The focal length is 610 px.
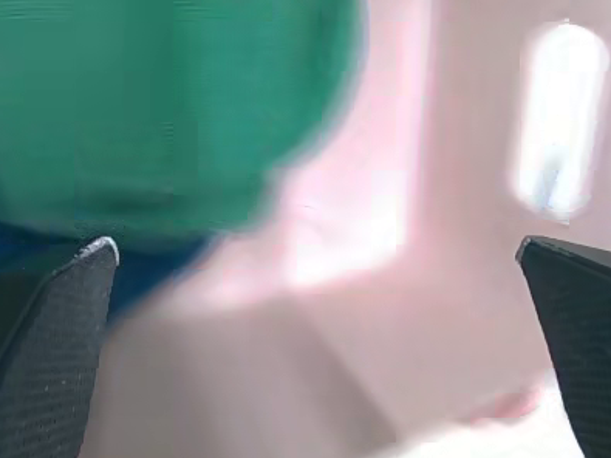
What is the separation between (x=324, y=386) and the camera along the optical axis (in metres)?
0.21

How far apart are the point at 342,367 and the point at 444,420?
1.52 inches

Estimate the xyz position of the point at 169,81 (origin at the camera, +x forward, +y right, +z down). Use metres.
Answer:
(0.154, -0.036, -0.038)

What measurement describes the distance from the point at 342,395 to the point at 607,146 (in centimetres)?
13.3

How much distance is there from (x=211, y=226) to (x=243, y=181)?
0.054ft

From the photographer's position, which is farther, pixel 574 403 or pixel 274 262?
pixel 274 262

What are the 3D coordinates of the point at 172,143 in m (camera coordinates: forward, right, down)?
(0.161, -0.036, -0.023)

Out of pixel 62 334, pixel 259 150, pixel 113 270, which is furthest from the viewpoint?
pixel 259 150

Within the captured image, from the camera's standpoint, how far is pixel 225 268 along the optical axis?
0.24 m

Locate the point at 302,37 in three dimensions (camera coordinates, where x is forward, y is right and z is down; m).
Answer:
(0.174, -0.001, -0.055)

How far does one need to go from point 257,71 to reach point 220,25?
0.02 m

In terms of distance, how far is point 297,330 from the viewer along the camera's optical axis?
23.5 cm

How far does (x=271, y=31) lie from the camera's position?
0.17 m

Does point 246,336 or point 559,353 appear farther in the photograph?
point 246,336

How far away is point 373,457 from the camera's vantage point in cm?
18.0

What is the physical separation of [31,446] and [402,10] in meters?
0.23

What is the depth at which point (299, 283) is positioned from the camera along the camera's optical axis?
26.1cm

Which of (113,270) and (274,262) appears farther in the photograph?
(274,262)

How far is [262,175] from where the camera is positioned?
0.601 ft

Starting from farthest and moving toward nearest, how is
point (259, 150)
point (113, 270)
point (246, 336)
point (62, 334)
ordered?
1. point (246, 336)
2. point (259, 150)
3. point (113, 270)
4. point (62, 334)

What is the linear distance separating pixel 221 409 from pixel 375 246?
0.396 ft

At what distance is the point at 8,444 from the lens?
0.202 feet

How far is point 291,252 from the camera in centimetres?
25.8
